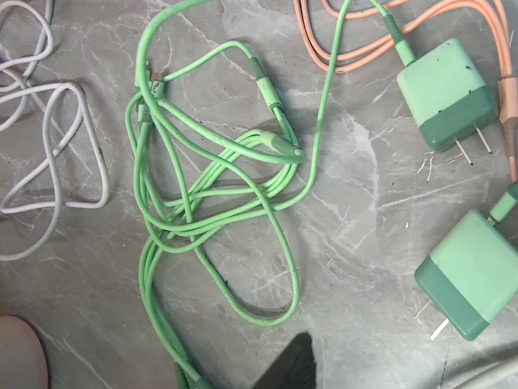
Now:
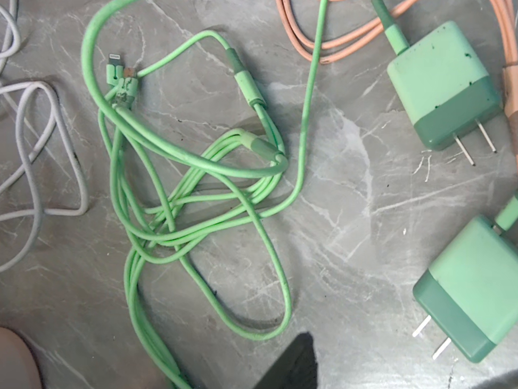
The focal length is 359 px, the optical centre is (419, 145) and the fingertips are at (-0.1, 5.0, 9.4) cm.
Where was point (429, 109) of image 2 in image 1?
[433, 113]
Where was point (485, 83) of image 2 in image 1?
[483, 92]
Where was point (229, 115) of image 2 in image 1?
[248, 118]
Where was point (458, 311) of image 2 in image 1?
[455, 293]
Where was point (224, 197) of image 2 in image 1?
[241, 191]
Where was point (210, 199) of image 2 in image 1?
[227, 193]
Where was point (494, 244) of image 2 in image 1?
[489, 233]
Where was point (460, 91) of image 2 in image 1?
[460, 98]
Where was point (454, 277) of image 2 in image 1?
[452, 262]
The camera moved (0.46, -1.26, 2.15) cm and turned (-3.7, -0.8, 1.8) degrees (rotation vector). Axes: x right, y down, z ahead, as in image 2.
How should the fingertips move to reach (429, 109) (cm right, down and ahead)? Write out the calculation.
Match in image 1: (433, 113)
Lens distortion: small
Without the rotation = (433, 113) rotated by (3.7, 0.8, -1.8) degrees = (437, 89)
Parallax in y = 89 − 109 = -20 px
Pixels from centre = 89 − 145 = -56 px
Depth = (focal length × move down − pixels from centre × move ahead) / parallax = (359 × (-1.26) − (-56) × 2.15) / (-20) = (-452.34 − (-120.4)) / (-20) = -331.94 / (-20) = 16.6 cm
Right of the camera ≈ 0.4 cm
Down from the camera ≈ -1.5 cm
Offset = (right, down, depth) − fingertips = (0.4, -1.5, 16.6) − (-0.1, 5.0, 9.4) = (0.5, -6.5, 7.2) cm
Between the fingers? no
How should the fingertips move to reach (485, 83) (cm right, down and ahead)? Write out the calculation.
Match in image 1: (483, 92)
Lens distortion: small
Without the rotation = (483, 92) rotated by (3.7, 0.8, -1.8) degrees = (487, 66)
Parallax in y = 66 − 83 = -17 px
Pixels from centre = 66 − 145 = -79 px
Depth = (focal length × move down − pixels from centre × move ahead) / parallax = (359 × (-1.26) − (-79) × 2.15) / (-17) = (-452.34 − (-169.85)) / (-17) = -282.49 / (-17) = 16.6 cm
Right of the camera ≈ 3.1 cm
Down from the camera ≈ -2.6 cm
Offset = (right, down, depth) − fingertips = (3.1, -2.6, 16.6) − (-0.1, 5.0, 9.4) = (3.2, -7.6, 7.2) cm
Between the fingers? no
